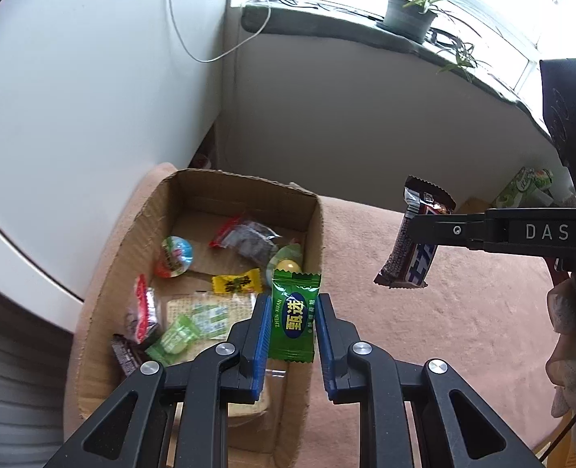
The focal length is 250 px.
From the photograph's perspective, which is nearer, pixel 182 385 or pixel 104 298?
pixel 182 385

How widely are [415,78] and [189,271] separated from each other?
0.650 metres

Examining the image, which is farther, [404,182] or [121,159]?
[404,182]

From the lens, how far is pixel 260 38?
0.443 metres

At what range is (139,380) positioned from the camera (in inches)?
2.28

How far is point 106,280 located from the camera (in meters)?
0.160

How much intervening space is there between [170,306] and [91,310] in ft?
0.355

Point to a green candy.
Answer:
(294, 318)

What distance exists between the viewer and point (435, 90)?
498 mm

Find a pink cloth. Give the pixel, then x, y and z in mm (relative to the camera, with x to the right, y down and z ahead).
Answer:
(441, 332), at (179, 116, 237)

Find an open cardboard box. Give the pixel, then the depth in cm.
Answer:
(316, 235), 22.3 cm

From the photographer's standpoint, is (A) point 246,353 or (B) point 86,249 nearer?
(A) point 246,353

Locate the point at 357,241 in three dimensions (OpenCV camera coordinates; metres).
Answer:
(0.081, 0.009, 0.287)

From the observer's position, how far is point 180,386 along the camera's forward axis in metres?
0.063

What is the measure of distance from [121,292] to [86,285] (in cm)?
5.9

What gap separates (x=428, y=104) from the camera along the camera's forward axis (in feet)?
1.767

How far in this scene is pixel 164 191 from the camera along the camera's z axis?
227 mm

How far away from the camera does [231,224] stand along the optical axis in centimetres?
24.9

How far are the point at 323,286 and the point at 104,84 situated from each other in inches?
11.95

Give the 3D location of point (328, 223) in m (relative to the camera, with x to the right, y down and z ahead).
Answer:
(0.048, -0.012, 0.294)
